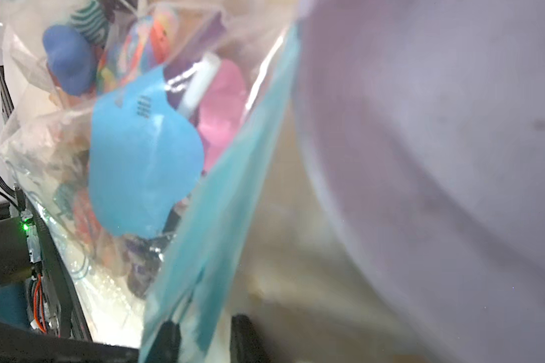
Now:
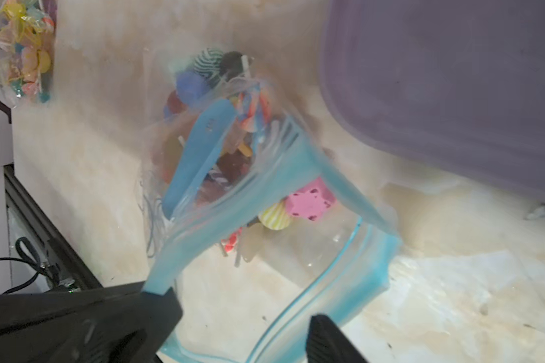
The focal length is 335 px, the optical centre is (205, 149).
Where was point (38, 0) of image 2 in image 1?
out of view
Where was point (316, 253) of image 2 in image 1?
hidden
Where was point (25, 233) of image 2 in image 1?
hidden
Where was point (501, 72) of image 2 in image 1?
out of view
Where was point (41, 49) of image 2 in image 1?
out of view
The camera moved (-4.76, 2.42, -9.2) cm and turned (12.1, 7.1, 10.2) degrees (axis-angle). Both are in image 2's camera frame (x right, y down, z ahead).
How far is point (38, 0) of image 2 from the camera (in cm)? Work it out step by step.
Match in image 1: out of view, so can't triangulate
Depth by eye ≈ 35.9 cm
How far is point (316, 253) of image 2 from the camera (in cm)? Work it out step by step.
Match in image 1: hidden, so can't triangulate
Depth by eye ≈ 17.7 cm
